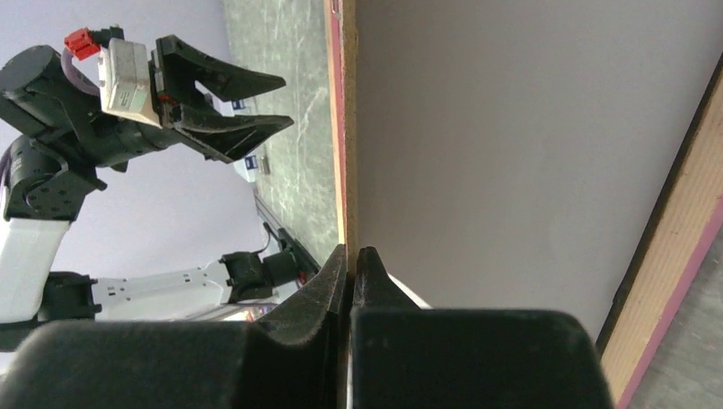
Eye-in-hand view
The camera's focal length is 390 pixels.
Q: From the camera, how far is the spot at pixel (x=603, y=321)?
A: approx. 217 millimeters
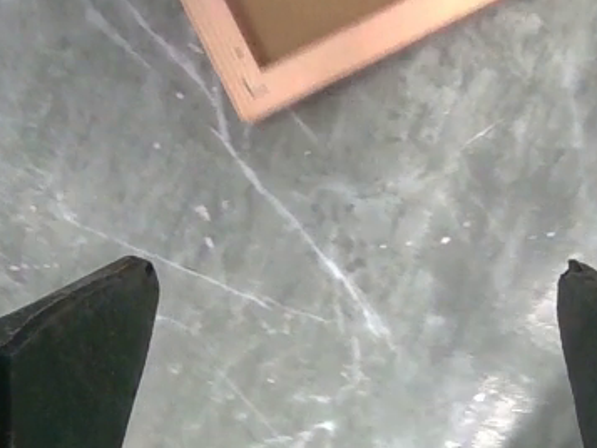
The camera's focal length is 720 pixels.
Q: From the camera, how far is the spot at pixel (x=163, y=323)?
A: approx. 318 millimeters
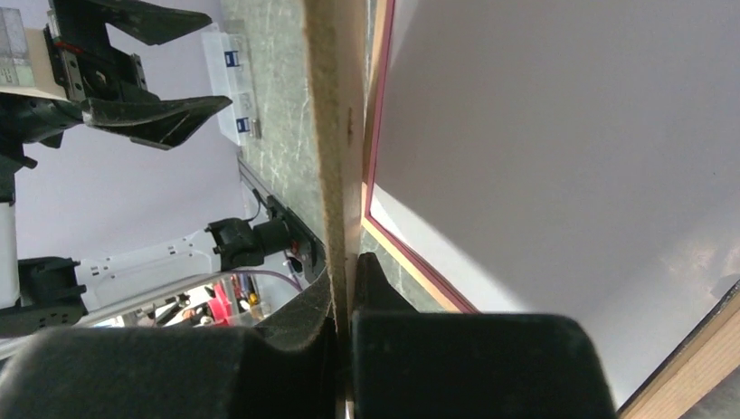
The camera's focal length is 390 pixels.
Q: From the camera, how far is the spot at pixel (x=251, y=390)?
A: approx. 36 millimeters
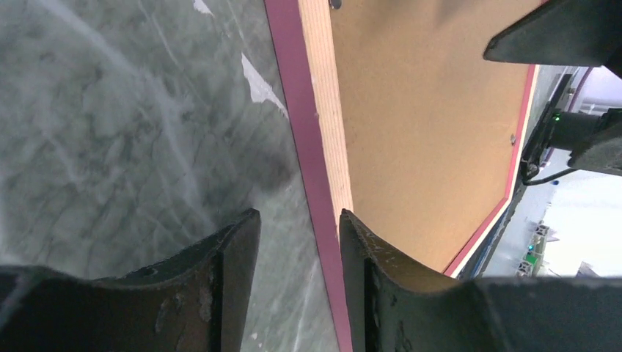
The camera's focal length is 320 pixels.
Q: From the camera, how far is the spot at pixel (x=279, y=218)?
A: approx. 165 millimeters
